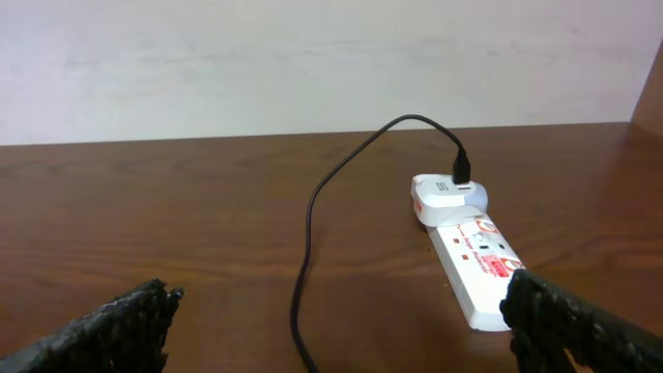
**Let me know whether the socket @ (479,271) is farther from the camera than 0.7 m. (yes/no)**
no

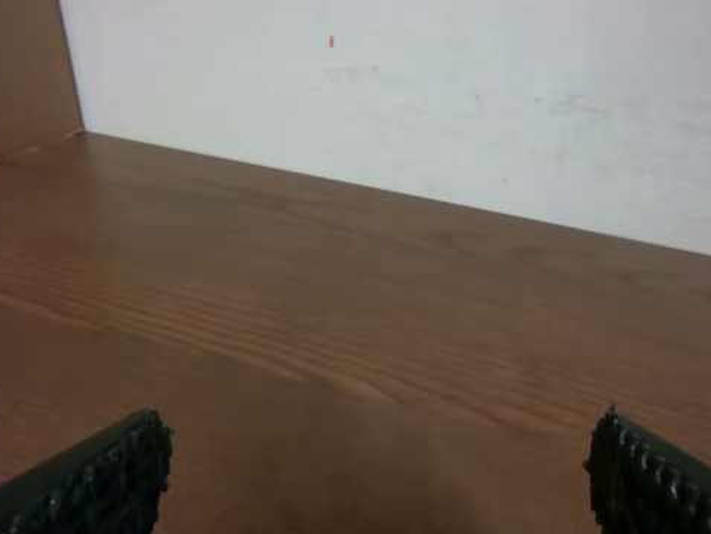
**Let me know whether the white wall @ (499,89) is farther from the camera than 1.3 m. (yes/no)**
no

